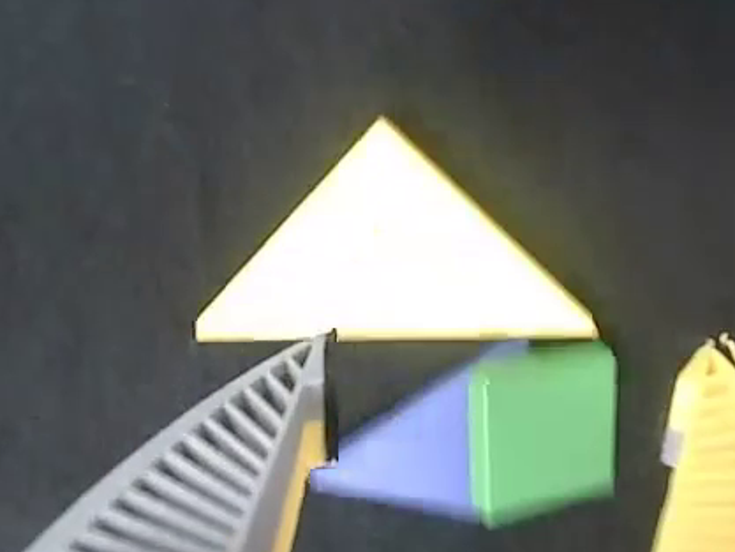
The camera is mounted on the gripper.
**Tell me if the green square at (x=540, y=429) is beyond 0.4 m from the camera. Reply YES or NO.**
NO

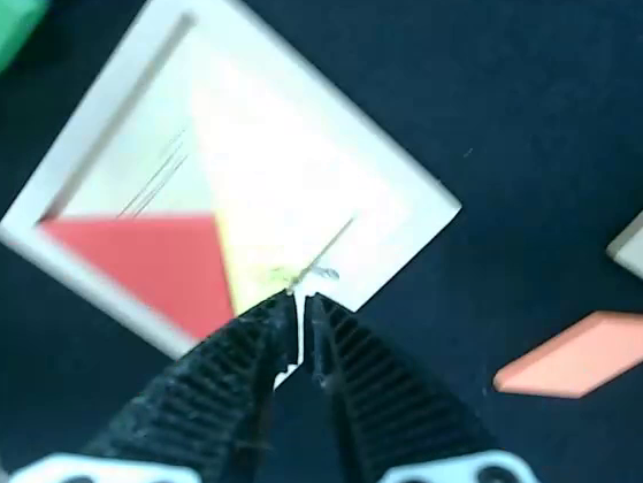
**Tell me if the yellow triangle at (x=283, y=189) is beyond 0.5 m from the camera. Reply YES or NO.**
NO

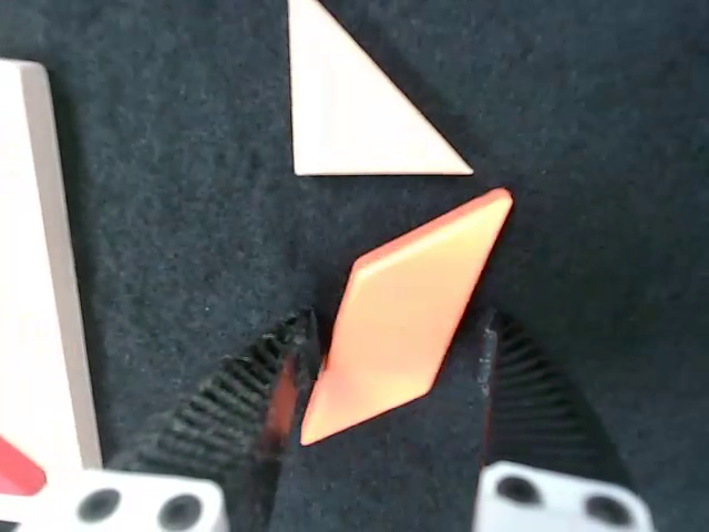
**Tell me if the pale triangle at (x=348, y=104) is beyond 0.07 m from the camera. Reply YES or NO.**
YES

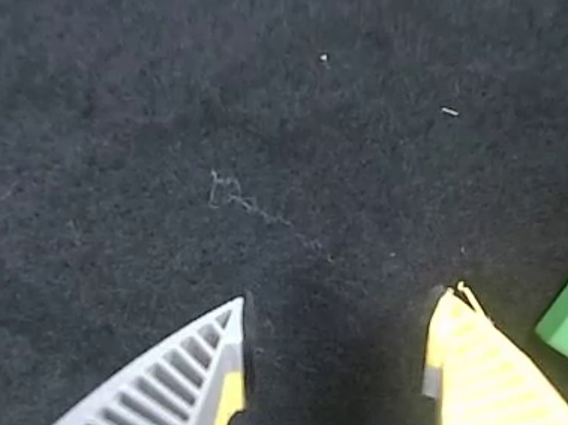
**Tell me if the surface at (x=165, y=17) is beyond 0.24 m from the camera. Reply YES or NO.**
NO

